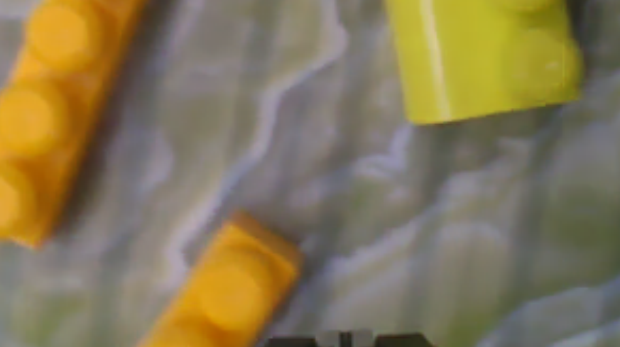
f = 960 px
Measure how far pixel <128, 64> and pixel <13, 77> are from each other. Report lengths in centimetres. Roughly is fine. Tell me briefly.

The distance of pixel <128, 64> from pixel <13, 77> is about 4 centimetres.

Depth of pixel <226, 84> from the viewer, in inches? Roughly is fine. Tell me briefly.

The estimated depth of pixel <226, 84> from the camera is 15 inches.

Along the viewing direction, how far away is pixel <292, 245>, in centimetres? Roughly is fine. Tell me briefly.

In this image, the depth of pixel <292, 245> is roughly 39 centimetres.

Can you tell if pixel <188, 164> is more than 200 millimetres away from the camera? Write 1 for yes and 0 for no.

1

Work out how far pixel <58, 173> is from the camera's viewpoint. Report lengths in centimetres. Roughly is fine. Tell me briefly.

The distance between the lens and pixel <58, 173> is 36 centimetres.

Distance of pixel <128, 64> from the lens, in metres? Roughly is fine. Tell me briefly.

The distance from the camera to pixel <128, 64> is 0.38 metres.

